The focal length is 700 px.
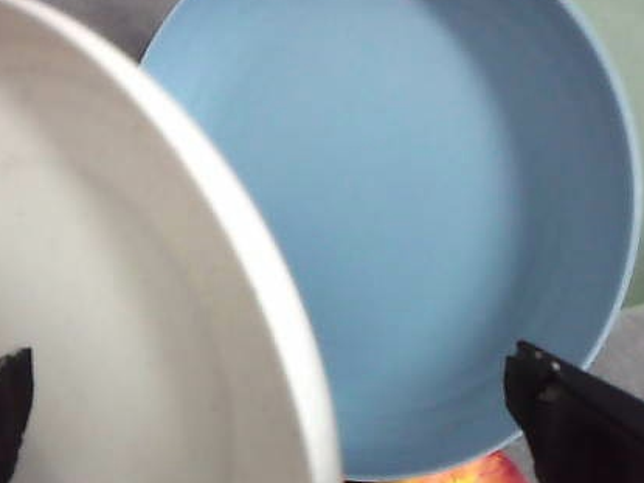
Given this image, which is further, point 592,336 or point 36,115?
point 592,336

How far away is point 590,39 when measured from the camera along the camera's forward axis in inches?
8.42

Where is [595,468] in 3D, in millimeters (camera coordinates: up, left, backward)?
(-34, -41, -110)

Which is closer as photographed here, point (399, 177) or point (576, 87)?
point (576, 87)

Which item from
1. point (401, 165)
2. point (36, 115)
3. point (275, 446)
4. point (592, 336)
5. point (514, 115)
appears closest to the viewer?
point (275, 446)

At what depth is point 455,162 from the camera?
0.259m

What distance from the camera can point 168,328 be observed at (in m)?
0.166

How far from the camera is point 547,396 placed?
12.3 centimetres

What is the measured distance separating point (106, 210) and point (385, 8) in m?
0.136

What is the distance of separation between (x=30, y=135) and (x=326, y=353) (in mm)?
144

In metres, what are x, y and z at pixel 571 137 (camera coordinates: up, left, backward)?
(0.033, -0.079, -0.230)

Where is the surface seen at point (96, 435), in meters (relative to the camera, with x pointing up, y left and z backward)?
(-0.051, 0.059, -0.184)

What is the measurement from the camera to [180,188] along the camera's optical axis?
0.460 ft

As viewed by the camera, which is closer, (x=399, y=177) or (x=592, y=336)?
(x=592, y=336)

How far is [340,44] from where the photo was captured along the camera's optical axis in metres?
0.262

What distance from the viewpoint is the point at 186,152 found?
0.124 m

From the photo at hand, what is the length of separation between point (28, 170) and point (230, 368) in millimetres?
82

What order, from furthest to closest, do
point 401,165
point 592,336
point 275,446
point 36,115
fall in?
point 401,165 → point 592,336 → point 36,115 → point 275,446

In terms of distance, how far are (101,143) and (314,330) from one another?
0.459ft

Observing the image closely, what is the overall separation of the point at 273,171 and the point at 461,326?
0.301 feet

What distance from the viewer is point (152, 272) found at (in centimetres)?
16.5

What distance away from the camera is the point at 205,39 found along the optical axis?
0.279m

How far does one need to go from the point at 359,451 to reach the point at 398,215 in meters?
0.089
